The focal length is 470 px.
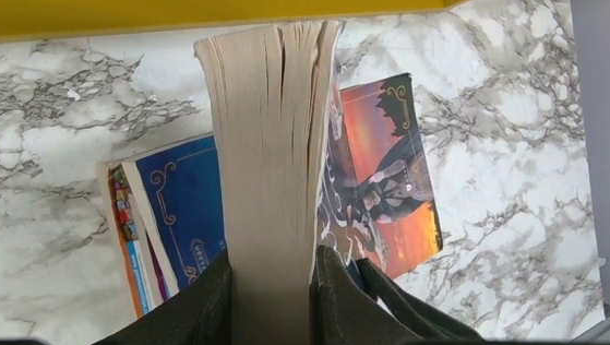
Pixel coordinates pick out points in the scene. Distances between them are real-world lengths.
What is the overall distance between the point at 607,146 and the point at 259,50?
727 millimetres

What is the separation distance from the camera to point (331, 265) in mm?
121

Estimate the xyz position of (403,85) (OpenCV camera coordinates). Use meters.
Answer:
(0.071, -0.062, 0.346)

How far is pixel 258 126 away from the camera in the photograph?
0.398 feet

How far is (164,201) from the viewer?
0.26m

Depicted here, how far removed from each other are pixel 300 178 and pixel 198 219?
0.531 ft

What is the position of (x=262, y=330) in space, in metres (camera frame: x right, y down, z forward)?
(-0.011, 0.040, 0.119)

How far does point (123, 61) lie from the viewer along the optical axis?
1.146ft

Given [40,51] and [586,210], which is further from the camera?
[586,210]

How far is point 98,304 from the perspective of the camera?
33.3cm

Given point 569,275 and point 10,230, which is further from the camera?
point 569,275

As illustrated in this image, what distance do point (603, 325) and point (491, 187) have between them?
328mm

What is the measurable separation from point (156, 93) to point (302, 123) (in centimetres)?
27.0

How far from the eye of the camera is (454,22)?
537mm

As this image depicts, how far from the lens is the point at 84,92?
0.33 metres

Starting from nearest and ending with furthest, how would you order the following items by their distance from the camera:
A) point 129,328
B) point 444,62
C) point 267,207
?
point 129,328 < point 267,207 < point 444,62

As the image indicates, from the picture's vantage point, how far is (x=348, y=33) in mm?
459

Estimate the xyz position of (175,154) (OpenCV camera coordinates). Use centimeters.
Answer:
(-7.1, -1.0, 25.8)

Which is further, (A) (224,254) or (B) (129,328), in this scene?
(A) (224,254)

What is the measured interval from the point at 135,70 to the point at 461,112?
354mm

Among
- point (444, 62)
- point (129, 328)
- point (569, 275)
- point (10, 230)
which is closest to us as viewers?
point (129, 328)

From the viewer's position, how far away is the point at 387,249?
0.35 meters

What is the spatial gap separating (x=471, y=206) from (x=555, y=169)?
0.17 meters
